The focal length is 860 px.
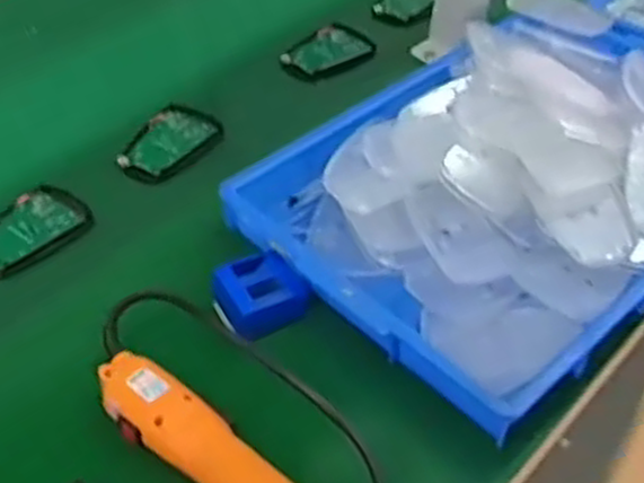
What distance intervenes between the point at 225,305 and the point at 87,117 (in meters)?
0.479

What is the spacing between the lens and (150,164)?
0.755 m

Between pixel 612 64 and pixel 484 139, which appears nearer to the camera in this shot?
pixel 484 139

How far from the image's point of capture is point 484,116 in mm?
697

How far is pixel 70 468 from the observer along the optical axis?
0.704 meters

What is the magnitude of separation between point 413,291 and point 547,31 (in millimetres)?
345

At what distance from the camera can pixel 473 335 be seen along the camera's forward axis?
606 millimetres

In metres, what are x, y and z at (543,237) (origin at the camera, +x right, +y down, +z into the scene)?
(0.166, -0.003, 0.645)

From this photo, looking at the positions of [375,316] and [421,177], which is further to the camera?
[421,177]

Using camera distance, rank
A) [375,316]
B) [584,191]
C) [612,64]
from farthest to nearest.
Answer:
[612,64], [584,191], [375,316]

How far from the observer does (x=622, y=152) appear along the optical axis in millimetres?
683

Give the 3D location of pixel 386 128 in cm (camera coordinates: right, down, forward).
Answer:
(5.3, -9.4, 71.5)

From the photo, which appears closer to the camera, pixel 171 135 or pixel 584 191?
pixel 584 191

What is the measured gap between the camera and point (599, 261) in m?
0.631

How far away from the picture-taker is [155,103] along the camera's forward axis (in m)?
1.042

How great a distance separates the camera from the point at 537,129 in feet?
2.206

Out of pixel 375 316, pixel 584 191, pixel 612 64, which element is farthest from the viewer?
pixel 612 64

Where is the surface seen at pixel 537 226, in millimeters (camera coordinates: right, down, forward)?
(163, -12, 651)

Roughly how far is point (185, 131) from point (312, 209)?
15.9 centimetres

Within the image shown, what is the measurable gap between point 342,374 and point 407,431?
62 millimetres

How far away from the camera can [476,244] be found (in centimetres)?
65.2

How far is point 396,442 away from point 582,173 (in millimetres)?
251

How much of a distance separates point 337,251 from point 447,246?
0.083 metres
